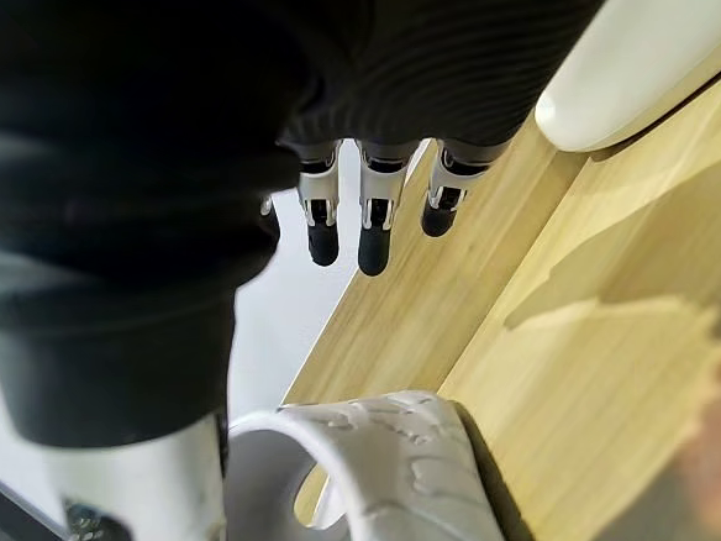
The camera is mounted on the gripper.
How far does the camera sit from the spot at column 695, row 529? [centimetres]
6.4 centimetres
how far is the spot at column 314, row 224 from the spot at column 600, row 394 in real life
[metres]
0.107 metres
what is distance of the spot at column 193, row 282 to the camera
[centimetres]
4.7 centimetres
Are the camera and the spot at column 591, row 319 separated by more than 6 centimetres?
yes
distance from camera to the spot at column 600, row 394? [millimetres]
101 millimetres
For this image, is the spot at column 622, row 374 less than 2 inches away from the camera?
no
